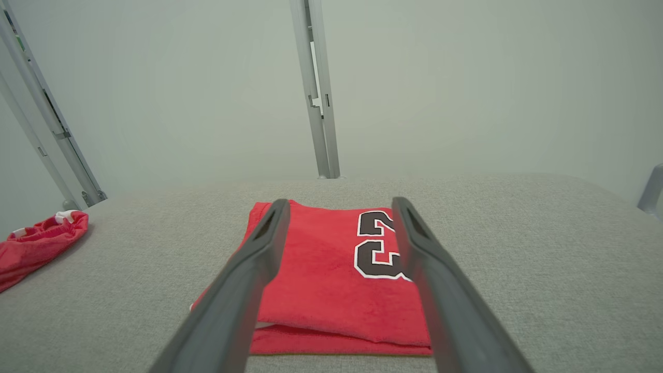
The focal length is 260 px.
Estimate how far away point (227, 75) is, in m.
0.79
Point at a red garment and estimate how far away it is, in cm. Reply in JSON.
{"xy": [342, 303], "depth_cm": 22.5}
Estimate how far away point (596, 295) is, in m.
0.22
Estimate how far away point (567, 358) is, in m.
0.18
